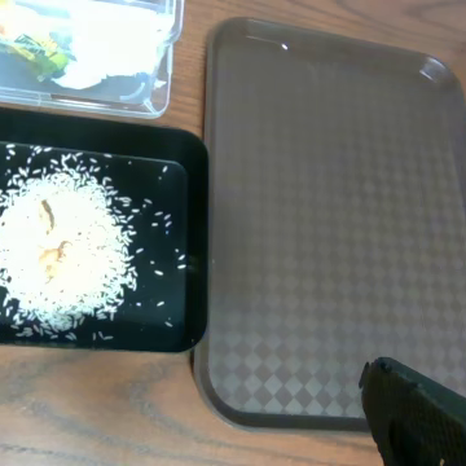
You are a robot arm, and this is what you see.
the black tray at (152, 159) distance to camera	39 cm.
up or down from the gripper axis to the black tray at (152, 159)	Down.
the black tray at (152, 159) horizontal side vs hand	Left.
